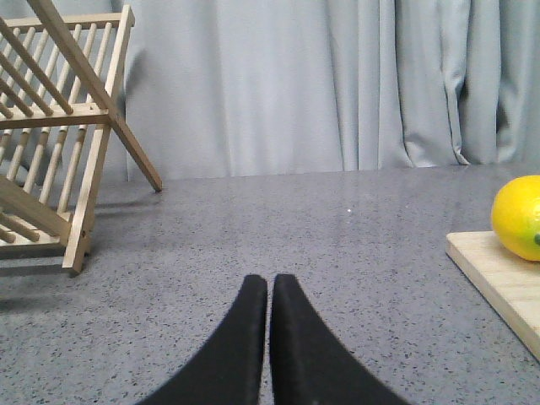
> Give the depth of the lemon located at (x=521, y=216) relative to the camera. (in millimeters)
312 mm
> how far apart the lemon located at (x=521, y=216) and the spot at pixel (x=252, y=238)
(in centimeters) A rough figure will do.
26 cm
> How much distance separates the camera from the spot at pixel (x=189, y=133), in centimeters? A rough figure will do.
71 cm
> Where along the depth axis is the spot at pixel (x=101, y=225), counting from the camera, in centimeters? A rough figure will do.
53 cm
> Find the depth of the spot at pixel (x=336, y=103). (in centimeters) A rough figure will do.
70 cm
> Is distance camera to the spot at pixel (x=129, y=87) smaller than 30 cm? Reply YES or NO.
NO
